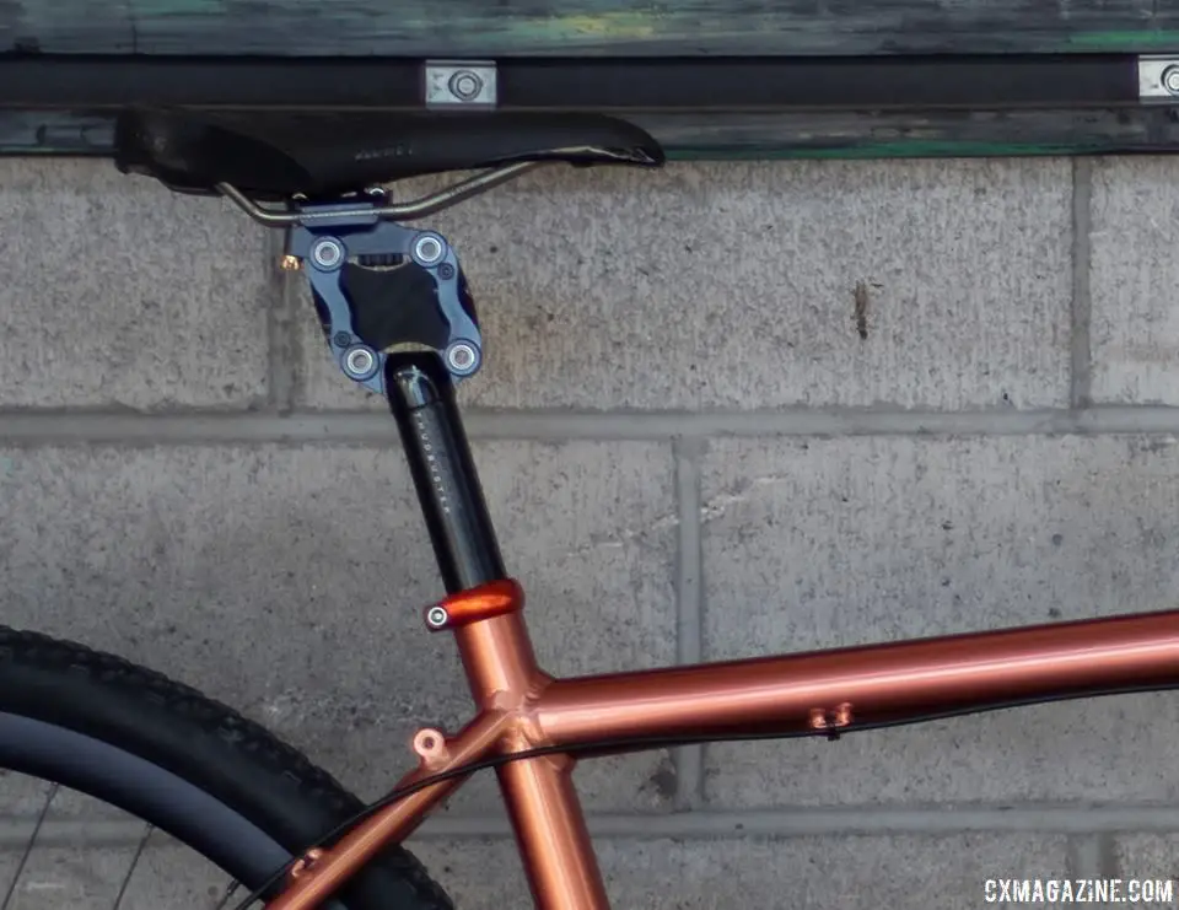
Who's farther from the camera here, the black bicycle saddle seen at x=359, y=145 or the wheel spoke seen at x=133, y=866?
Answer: wheel spoke
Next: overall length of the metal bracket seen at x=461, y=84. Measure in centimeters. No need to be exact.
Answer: 4
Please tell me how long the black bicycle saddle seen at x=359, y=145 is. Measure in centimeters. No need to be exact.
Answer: 23
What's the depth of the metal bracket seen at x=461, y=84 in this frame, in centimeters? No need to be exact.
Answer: 118
